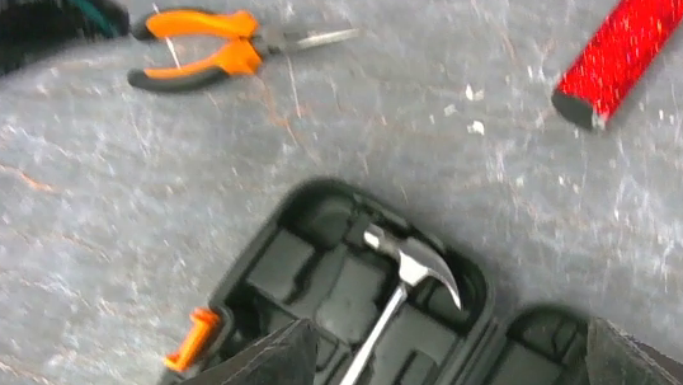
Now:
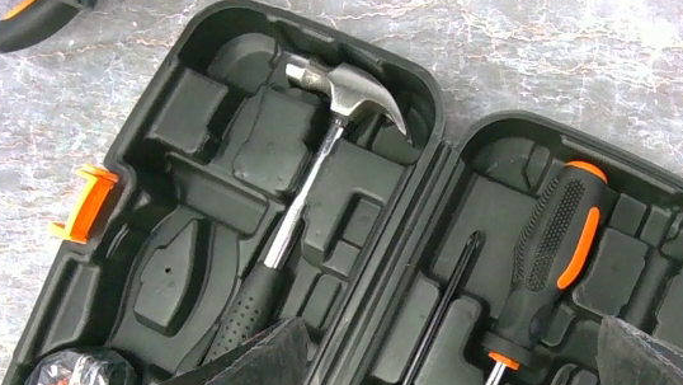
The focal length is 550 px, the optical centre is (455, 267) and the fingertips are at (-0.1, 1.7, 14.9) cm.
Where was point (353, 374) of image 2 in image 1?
out of view
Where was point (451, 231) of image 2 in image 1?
out of view
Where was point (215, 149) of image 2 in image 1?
[297, 294]
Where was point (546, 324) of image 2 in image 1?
out of view
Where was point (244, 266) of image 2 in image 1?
out of view
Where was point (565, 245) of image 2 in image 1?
out of view
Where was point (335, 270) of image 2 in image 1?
out of view
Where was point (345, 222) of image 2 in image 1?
[403, 373]
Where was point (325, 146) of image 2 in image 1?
[391, 306]
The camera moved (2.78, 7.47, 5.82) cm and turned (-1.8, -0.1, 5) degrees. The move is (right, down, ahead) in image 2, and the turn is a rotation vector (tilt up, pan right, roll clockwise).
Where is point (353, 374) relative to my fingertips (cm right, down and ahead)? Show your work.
In image 1: out of view, so can't triangulate
Estimated depth: about 24.4 cm
Right of the camera = (x - centre x) * depth / focal length = (353 - 455) * 24.4 / 550 = -4.5 cm
Down from the camera = (y - centre y) * depth / focal length = (374 - 267) * 24.4 / 550 = 4.7 cm
Offset = (right, down, depth) - fingertips = (-4.5, 4.7, 24.4) - (-0.1, 1.7, 14.9) = (-4.4, 3.0, 9.5) cm
Between the fingers? no
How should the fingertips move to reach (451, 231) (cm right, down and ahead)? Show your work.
In image 1: out of view, so can't triangulate
Estimated depth: about 26.1 cm
Right of the camera = (x - centre x) * depth / focal length = (451 - 455) * 26.1 / 550 = -0.2 cm
Down from the camera = (y - centre y) * depth / focal length = (231 - 267) * 26.1 / 550 = -1.7 cm
Offset = (right, down, depth) - fingertips = (-0.2, -1.7, 26.1) - (-0.1, 1.7, 14.9) = (-0.1, -3.4, 11.2) cm
Between the fingers? no
